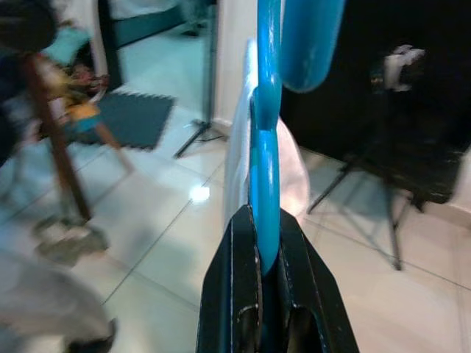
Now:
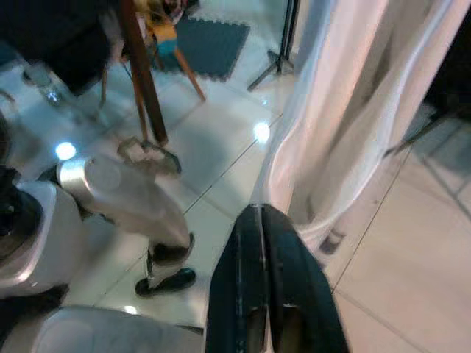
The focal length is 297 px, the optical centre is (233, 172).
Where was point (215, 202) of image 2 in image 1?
[147, 277]
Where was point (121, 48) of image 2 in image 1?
[34, 127]
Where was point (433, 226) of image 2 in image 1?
[357, 271]
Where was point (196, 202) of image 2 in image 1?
[125, 281]
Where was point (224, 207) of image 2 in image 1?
[157, 281]
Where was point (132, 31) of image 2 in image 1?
[46, 111]
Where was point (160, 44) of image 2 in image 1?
[79, 121]
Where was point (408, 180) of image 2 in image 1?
[329, 229]
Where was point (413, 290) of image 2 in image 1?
hidden
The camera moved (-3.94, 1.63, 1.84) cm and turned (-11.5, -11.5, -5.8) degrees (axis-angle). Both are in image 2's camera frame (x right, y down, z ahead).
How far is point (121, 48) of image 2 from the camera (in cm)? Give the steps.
In image 1: (34, 127)
Lens distortion: small
Corrected for the turn = (34, 127) rotated by (11.5, 11.5, 5.8) degrees = (111, 55)
Disparity in x = 111 − 121 = -10 px
Pixels from centre = 111 − 233 = -122 px
Depth = (focal length × move right − pixels from centre × move ahead) ÷ disparity = (297 × (-3.94) − (-122) × 1.84) ÷ (-10) = (-1170.18 − (-224.48)) ÷ (-10) = -945.7 ÷ (-10) = 94.6 cm
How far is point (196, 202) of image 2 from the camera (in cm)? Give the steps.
In image 1: (125, 281)
Lens distortion: small
Corrected for the turn = (125, 281) rotated by (11.5, 11.5, 5.8) degrees = (186, 206)
Disparity in x = 186 − 196 = -10 px
Pixels from centre = 186 − 233 = -47 px
Depth = (focal length × move right − pixels from centre × move ahead) ÷ disparity = (297 × (-3.94) − (-47) × 1.84) ÷ (-10) = (-1170.18 − (-86.48)) ÷ (-10) = -1083.7 ÷ (-10) = 108.4 cm
